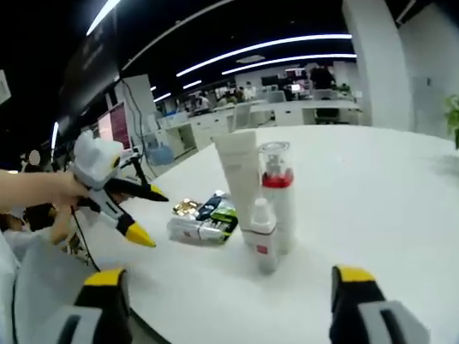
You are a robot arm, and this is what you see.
Operator: Would the white bottle located at 264,221 go between two walls 0.01 meters apart?
Robot: No
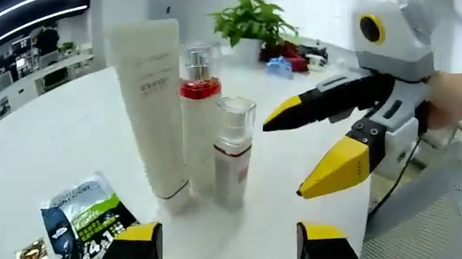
Operator: Would the small spray bottle located at 232,146 go between two walls 0.02 meters apart?
Robot: No
